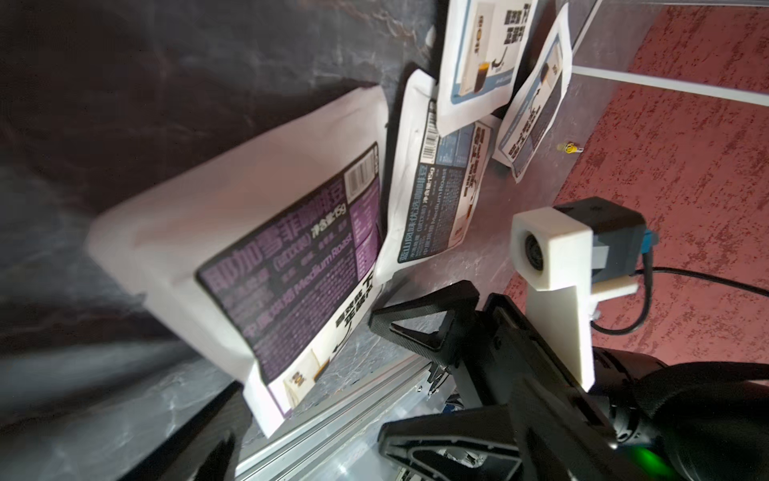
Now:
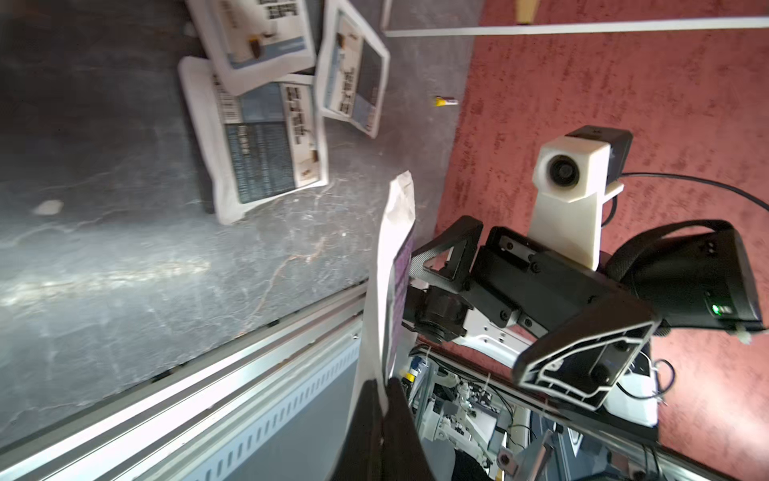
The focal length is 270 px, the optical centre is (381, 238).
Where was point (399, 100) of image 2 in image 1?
[544, 143]
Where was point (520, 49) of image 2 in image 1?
[673, 105]
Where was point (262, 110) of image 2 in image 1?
[454, 151]
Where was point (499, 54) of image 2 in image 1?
[642, 105]
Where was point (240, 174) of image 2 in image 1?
[410, 228]
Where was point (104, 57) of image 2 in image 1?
[344, 61]
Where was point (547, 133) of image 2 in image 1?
[683, 211]
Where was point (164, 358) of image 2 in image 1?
hidden
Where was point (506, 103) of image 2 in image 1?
[636, 163]
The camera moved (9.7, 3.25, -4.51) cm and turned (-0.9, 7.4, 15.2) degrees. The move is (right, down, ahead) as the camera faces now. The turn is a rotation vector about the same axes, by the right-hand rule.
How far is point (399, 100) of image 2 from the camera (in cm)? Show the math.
Match in image 1: (544, 143)
Lens distortion: small, but non-square pixels can throw off triangulation
Estimated depth ~ 40.6 cm
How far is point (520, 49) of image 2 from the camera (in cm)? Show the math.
Match in image 1: (673, 105)
Lens distortion: small, but non-square pixels can throw off triangulation
Estimated depth ~ 68.2 cm
